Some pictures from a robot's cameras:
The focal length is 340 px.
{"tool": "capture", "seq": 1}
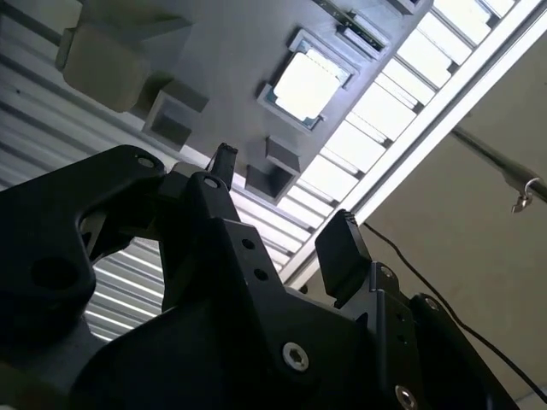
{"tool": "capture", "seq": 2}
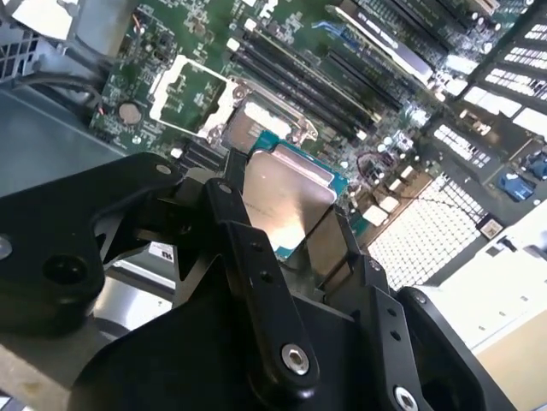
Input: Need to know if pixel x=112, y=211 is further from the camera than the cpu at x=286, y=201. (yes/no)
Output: No.
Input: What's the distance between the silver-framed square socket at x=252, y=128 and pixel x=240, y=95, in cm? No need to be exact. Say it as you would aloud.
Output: Four centimetres.
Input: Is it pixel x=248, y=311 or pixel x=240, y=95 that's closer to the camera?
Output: Pixel x=248, y=311.
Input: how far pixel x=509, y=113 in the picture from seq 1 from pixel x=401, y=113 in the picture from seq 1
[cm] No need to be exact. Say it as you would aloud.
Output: One hundred ten centimetres.
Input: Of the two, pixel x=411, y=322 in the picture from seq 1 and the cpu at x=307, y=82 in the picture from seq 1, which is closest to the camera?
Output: Pixel x=411, y=322 in the picture from seq 1.
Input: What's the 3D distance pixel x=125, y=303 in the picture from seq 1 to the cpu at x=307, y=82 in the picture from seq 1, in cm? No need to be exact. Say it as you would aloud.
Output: Thirty-five centimetres.
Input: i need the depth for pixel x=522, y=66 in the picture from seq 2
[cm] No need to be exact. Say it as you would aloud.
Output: Twenty-seven centimetres.
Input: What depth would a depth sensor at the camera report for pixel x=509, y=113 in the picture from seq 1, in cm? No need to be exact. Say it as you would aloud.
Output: One hundred thirteen centimetres.
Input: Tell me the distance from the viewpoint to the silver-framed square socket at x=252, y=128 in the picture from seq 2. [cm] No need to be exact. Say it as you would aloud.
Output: Thirty-four centimetres.
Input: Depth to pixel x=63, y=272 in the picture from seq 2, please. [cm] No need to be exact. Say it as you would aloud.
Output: Six centimetres.
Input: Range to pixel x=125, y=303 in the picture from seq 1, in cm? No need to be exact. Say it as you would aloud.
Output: Forty-two centimetres.
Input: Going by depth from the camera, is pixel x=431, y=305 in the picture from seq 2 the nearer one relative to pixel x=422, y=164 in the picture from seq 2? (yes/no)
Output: Yes.
